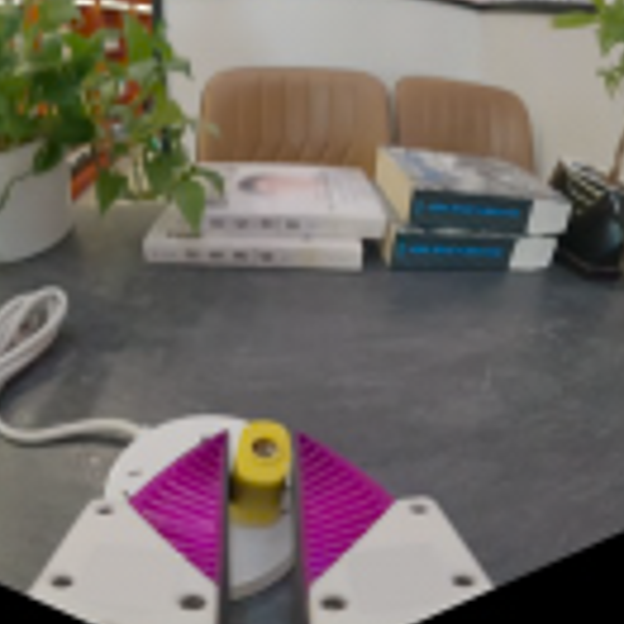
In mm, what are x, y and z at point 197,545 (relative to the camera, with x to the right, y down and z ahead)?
(-25, 57, 86)

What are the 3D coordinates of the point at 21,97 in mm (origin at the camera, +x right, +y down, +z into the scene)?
(-253, -188, 265)

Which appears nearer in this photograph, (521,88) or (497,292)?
(497,292)

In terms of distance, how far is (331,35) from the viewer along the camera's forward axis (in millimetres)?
1174

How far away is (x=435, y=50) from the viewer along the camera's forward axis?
1.21 metres

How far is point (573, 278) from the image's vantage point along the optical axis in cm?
42.2

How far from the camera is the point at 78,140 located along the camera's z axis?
332 millimetres

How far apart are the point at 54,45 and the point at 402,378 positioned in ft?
1.35

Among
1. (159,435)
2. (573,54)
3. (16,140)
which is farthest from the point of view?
(573,54)

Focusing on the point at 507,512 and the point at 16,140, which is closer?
the point at 507,512

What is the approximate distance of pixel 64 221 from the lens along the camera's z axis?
16.49 inches

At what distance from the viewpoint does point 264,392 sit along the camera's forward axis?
275mm

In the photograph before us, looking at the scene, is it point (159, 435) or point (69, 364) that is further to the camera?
point (69, 364)

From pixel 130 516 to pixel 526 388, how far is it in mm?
288

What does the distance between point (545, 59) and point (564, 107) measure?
0.548ft

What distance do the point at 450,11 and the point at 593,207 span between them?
120.3cm

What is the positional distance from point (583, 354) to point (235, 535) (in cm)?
32.4

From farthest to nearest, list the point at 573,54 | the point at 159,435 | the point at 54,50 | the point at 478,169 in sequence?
the point at 573,54 > the point at 478,169 > the point at 54,50 > the point at 159,435

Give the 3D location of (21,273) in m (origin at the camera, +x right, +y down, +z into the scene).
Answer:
(-0.305, -0.035, 0.362)

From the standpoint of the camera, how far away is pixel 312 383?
286 millimetres

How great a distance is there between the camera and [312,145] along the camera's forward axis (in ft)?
2.72

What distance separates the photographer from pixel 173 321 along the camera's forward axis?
0.33 meters

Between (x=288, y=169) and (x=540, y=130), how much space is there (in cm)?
91.5
